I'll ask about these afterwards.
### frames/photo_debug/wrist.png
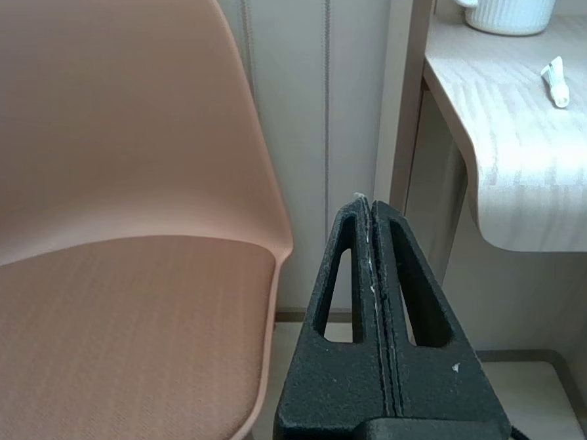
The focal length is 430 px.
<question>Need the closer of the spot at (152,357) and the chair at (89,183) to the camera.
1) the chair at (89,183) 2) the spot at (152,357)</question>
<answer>2</answer>
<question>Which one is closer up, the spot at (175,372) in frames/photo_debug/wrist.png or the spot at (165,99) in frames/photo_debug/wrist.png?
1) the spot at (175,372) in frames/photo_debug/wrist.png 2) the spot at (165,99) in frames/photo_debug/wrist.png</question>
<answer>1</answer>
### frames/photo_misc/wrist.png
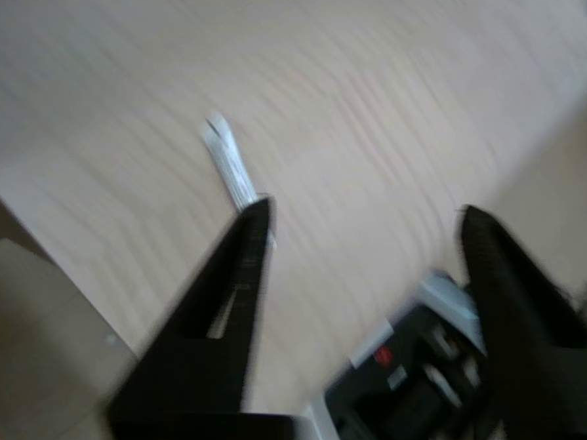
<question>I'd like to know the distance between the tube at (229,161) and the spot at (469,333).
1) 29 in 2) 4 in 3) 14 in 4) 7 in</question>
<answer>1</answer>
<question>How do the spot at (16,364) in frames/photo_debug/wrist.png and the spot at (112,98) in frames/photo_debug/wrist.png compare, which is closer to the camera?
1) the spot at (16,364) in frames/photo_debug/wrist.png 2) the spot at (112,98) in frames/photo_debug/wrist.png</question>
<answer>1</answer>
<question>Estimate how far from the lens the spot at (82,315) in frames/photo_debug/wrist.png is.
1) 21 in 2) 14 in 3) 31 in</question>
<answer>1</answer>
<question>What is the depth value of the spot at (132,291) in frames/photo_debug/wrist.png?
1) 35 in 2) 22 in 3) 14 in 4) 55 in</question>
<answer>2</answer>
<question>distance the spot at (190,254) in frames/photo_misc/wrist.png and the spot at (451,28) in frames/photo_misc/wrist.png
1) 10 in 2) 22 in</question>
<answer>1</answer>
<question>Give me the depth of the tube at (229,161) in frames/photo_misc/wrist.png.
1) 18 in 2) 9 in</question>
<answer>2</answer>
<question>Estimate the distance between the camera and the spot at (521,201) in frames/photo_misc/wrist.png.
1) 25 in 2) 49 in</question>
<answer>2</answer>
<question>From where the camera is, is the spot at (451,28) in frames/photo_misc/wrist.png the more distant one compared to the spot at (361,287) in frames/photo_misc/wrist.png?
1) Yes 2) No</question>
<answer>1</answer>
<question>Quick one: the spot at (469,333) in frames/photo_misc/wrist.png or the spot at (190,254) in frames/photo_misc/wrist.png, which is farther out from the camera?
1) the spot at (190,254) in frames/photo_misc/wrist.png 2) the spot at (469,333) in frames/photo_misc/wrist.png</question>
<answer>2</answer>
